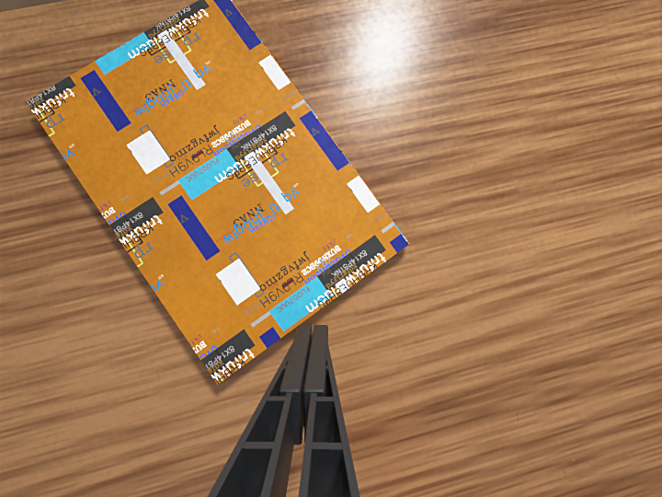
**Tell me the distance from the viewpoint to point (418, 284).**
The camera is 20.5 cm from point (418, 284).

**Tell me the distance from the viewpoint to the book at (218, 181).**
The camera is 19.4 cm from the book at (218, 181).

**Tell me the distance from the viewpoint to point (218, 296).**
The camera is 18.8 cm from point (218, 296).

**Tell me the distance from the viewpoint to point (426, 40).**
The camera is 22.2 cm from point (426, 40).

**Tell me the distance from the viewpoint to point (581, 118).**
The camera is 22.2 cm from point (581, 118).

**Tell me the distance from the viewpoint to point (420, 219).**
The camera is 20.9 cm from point (420, 219).

